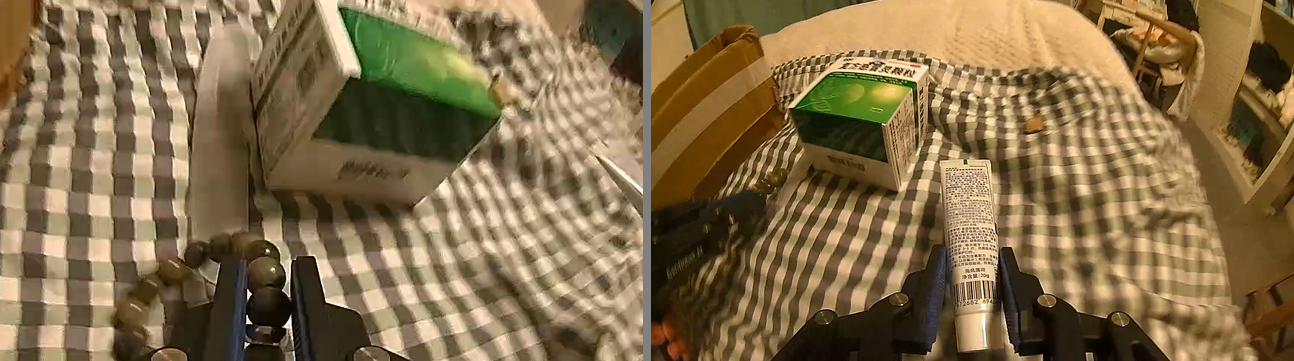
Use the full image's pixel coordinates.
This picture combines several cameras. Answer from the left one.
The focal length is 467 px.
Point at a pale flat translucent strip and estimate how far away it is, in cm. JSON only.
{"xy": [219, 135], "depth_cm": 21.9}
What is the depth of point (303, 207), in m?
0.21
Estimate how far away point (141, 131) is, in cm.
20.6
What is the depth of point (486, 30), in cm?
32.9
